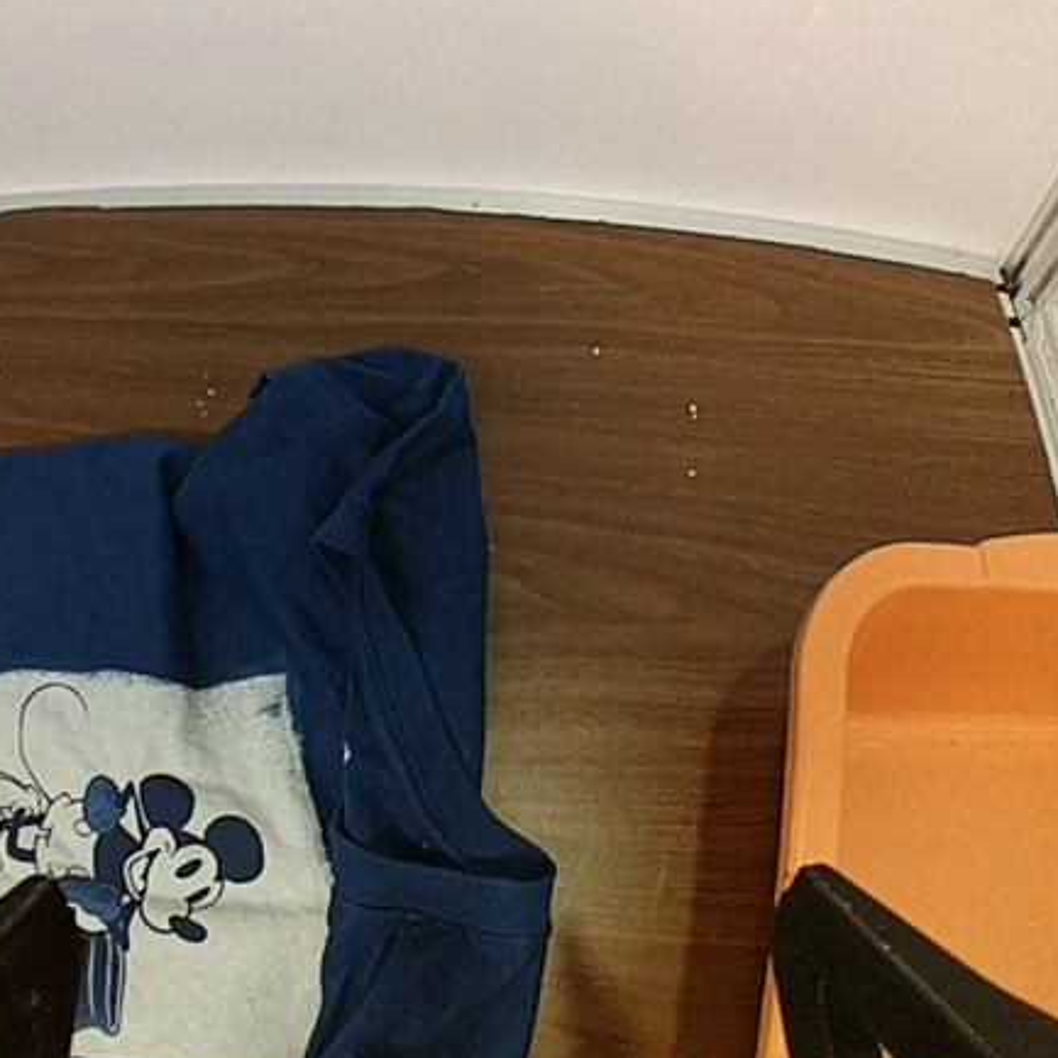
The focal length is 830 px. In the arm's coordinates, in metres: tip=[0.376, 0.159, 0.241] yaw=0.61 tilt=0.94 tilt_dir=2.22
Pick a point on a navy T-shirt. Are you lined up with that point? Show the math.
Navy T-shirt: pixel (162, 678)
Where the gripper would land if it went straight down: (466, 929)
Offset right in the picture ≈ -0.123 m
Offset up in the picture ≈ 0.101 m
Picture right, in the arm's axes = (cos(yaw), sin(yaw)) = (cos(0.61), sin(0.61)) = (0.820, 0.573)
Picture up, in the arm's axes = (-sin(yaw), cos(yaw)) = (-0.573, 0.820)
Move = offset right × picture right + offset up × picture up = -0.123 × (0.820, 0.573) + 0.101 × (-0.573, 0.820) = (-0.159, 0.012) m
Target = tip + move = (0.376, 0.159) + (-0.159, 0.012) = (0.217, 0.171) m
Distance to move = √((-0.159)² + 0.012²) = 0.159 m
Lined up (within 0.02 m)? 0.159 ≥ 0.02, so no
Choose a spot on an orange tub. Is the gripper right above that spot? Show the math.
Orange tub: pixel (985, 709)
Where the gripper would land if it went straight down: (466, 929)
Offset right in the picture ≈ 0.233 m
Offset up in the picture ≈ 0.063 m
Picture right, in the arm's axes = (cos(yaw), sin(yaw)) = (cos(0.61), sin(0.61)) = (0.820, 0.573)
Picture up, in the arm's axes = (-sin(yaw), cos(yaw)) = (-0.573, 0.820)
Move = offset right × picture right + offset up × picture up = 0.233 × (0.820, 0.573) + 0.063 × (-0.573, 0.820) = (0.155, 0.185) m
Target = tip + move = (0.376, 0.159) + (0.155, 0.185) = (0.531, 0.344) m
Distance to move = √(0.155² + 0.185²) = 0.241 m
Lined up (within 0.02 m)? 0.241 ≥ 0.02, so no
